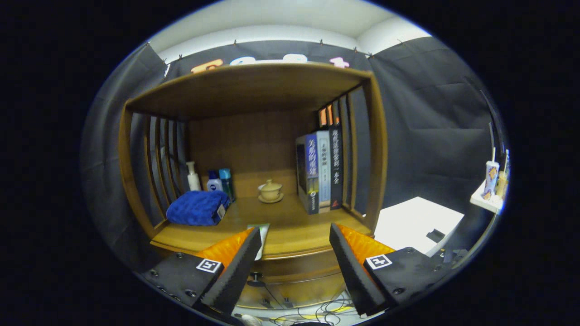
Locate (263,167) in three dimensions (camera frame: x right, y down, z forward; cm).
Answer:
(-12.8, -0.9, 61.6)

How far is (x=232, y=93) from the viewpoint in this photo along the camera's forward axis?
31.4 centimetres

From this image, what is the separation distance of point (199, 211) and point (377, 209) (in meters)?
0.470

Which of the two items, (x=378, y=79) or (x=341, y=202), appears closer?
(x=341, y=202)

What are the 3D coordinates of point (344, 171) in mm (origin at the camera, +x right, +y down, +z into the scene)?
(146, 9, 419)

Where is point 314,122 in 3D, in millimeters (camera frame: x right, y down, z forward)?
(88, -229, 609)

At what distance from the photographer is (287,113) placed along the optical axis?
58.4 cm

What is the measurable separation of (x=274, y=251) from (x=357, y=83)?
0.489m

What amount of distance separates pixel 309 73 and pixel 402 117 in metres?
1.028

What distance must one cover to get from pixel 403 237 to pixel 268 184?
602 millimetres

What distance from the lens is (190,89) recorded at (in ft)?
0.721

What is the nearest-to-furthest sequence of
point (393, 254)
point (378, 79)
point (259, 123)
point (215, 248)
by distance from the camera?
point (393, 254) → point (215, 248) → point (259, 123) → point (378, 79)

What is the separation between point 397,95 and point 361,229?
1.165 meters

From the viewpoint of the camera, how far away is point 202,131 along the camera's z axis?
539mm

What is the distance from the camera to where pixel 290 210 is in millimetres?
484

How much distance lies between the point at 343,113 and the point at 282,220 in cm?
40.7

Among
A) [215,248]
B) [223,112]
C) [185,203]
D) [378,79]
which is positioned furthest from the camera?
[378,79]

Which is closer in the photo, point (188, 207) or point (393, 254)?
point (393, 254)

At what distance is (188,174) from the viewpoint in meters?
0.514

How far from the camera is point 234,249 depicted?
9.5cm

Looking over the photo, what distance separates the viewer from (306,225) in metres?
0.382

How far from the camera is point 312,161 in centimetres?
40.6

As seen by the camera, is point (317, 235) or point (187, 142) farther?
point (187, 142)
